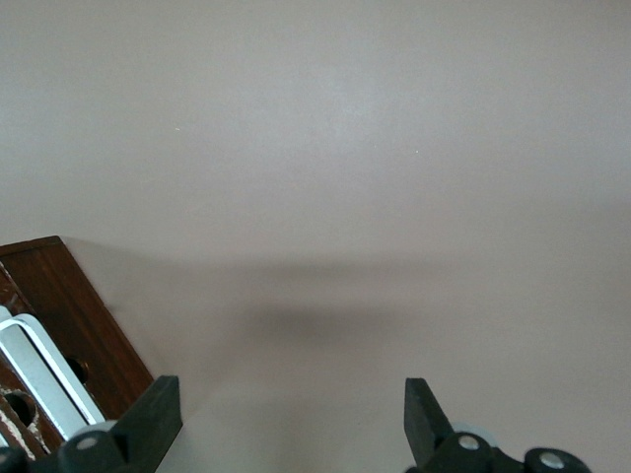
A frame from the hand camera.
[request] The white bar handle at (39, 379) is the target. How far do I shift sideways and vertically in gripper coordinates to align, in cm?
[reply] left by 29.6, then down by 14.3
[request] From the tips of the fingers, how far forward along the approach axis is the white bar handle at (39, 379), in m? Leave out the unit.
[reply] 0.241
